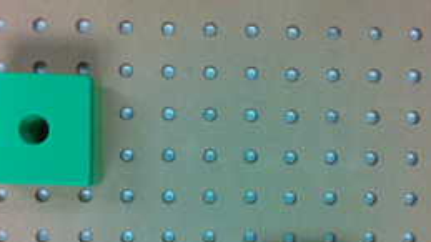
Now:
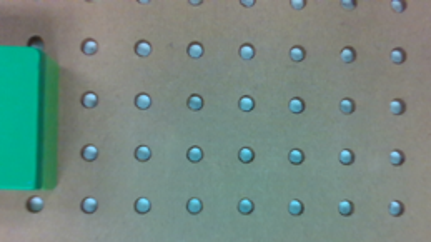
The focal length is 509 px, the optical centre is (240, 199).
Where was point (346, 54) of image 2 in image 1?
[332, 74]
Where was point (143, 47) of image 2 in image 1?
[169, 70]
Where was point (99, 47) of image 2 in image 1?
[133, 71]
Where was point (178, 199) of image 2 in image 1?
[197, 191]
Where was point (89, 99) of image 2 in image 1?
[126, 112]
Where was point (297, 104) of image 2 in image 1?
[291, 115]
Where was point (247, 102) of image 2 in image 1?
[251, 114]
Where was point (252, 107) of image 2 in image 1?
[255, 118]
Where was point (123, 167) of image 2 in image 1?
[154, 166]
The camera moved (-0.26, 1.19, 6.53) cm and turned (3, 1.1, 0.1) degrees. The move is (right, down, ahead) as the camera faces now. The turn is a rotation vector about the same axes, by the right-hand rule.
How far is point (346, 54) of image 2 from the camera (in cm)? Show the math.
Same point in image 1: (332, 74)
Lens distortion: small
Without the rotation = (332, 74) rotated by (-3, -1.1, -0.1) degrees = (321, 102)
Parallax in y = 102 - 54 = 48 px
Pixels from centre = 102 - 199 = -97 px
Depth = (focal length · move down - pixels from centre · move ahead) / parallax = (509 · 1.19 - (-97) · 6.53) / 48 = (605.71 - (-633.41)) / 48 = 1239.12 / 48 = 25.8 cm
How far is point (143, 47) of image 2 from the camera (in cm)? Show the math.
Same point in image 1: (169, 70)
Lens distortion: small
Without the rotation = (169, 70) rotated by (-3, -1.1, -0.1) degrees = (160, 98)
Parallax in y = 98 - 47 = 51 px
Pixels from centre = 98 - 199 = -101 px
Depth = (focal length · move down - pixels from centre · move ahead) / parallax = (509 · 1.19 - (-101) · 6.53) / 51 = (605.71 - (-659.53)) / 51 = 1265.24 / 51 = 24.8 cm
